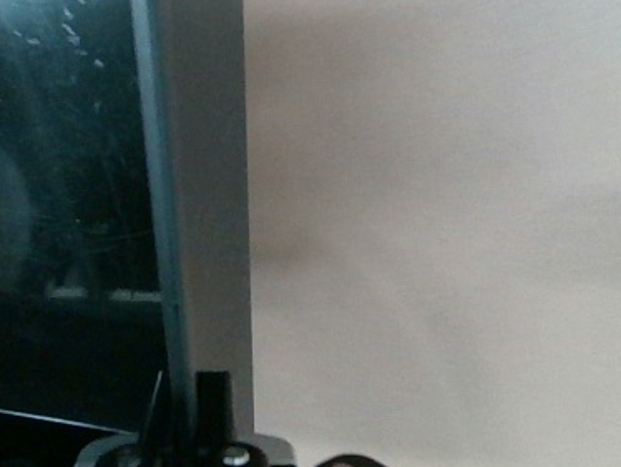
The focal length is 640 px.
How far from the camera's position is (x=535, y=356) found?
10.82 inches

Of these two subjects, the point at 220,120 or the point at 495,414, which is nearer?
the point at 220,120

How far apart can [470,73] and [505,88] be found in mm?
13

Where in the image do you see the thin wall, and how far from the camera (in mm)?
[185,103], 121 mm

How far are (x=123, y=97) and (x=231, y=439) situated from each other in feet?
0.460

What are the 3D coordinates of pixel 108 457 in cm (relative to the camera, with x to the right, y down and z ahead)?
(-3.8, 4.2, 12.0)

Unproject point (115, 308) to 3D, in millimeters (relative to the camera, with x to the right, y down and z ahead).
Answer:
(-81, 31, 264)

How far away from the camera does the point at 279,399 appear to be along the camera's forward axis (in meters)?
0.304

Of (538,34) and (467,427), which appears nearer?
(538,34)

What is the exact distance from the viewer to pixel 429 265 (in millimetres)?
268

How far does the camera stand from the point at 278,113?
0.827 ft

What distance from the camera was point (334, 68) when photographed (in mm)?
243

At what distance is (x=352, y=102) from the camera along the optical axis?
247 millimetres

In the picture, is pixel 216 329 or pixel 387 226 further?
pixel 387 226

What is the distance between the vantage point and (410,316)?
278 mm

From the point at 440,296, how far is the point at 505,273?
0.027m

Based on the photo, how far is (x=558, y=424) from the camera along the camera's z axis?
0.934ft

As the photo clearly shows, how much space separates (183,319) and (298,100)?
0.456 ft
